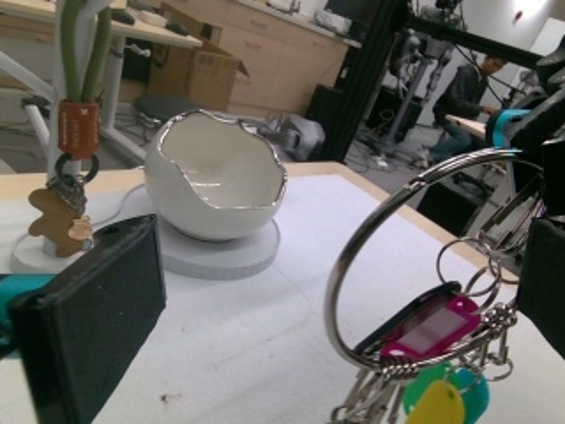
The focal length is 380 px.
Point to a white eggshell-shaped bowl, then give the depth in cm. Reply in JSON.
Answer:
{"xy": [216, 177], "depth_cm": 43.1}

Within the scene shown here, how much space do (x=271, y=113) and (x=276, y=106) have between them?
0.247 feet

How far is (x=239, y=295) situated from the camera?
34.6 centimetres

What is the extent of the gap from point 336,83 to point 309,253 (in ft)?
11.334

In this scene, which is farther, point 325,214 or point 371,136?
point 371,136

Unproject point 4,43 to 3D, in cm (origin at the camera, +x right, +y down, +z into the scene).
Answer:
(-107.6, -65.5, 153.5)

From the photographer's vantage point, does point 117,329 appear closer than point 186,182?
Yes

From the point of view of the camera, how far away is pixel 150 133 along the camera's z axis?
2.200 metres

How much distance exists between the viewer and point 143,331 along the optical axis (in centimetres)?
8.1

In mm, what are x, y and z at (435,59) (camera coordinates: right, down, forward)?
(1342, -1341, 3283)

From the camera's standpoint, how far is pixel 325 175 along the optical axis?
692mm

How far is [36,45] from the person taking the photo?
63.19 inches

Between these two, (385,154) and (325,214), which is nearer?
(325,214)

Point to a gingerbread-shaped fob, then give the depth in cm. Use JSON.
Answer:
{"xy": [59, 219], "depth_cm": 27.9}

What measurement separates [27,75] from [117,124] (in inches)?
82.53

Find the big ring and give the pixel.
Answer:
[387, 265]

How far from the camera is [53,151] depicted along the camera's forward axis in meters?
0.262

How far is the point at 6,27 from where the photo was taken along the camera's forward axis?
1.563 meters

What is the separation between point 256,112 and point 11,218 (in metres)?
2.993

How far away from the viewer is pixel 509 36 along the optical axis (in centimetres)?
366.8
